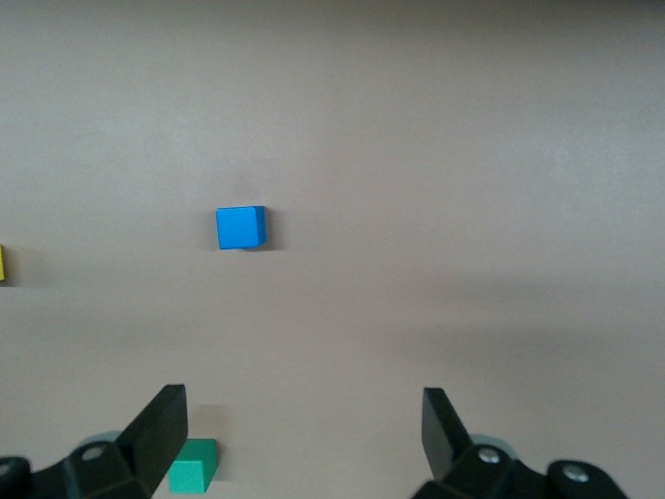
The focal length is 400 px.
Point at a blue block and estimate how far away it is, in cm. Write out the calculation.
Pixel: (241, 224)
Opposite edges: (240, 207), (242, 248)
Span in the image = √((242 − 240)² + (248 − 207)²) = 41 px
Physical span ≈ 4.8 cm
Depth = focal length × physical span / span in the image = 400 × 4.8 / 41 = 46.8 cm
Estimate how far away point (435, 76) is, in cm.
49.7
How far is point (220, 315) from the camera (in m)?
0.549
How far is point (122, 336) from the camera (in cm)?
55.8
